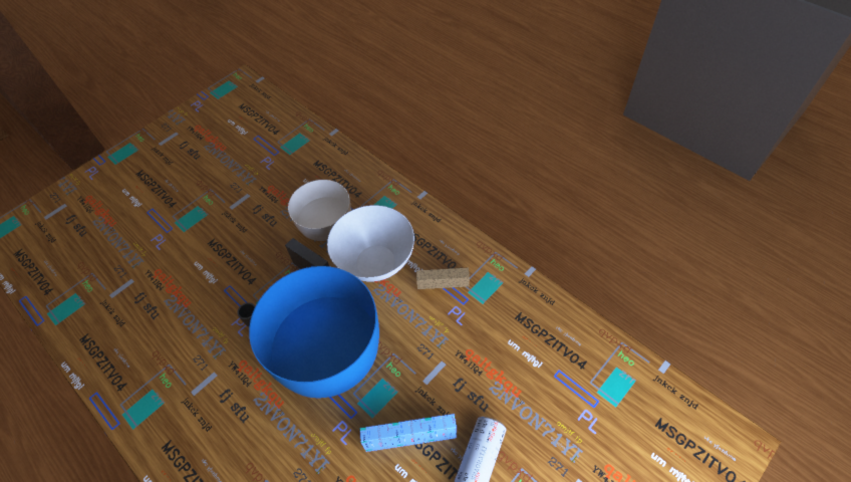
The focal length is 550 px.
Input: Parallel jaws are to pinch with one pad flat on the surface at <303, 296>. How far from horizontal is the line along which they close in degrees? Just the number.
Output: 9
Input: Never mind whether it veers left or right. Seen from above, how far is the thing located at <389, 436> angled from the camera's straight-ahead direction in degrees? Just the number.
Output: 86
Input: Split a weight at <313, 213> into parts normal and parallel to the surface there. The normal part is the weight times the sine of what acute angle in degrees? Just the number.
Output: 90
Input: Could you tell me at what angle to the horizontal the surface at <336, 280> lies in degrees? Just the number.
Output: 86
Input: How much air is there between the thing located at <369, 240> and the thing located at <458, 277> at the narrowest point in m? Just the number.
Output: 0.029
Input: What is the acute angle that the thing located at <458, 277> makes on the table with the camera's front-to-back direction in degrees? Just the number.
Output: 88
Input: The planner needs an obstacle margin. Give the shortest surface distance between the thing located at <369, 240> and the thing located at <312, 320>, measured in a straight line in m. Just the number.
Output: 0.007
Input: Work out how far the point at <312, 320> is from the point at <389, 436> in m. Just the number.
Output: 0.312
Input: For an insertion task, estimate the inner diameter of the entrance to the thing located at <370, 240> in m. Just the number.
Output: 0.178
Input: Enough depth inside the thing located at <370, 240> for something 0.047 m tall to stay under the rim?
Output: Yes.
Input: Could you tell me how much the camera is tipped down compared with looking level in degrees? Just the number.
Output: 56
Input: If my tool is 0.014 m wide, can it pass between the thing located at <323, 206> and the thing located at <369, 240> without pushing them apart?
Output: Yes.
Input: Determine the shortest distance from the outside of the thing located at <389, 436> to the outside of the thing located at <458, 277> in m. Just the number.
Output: 0.285
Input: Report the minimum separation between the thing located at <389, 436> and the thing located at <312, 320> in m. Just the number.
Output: 0.089
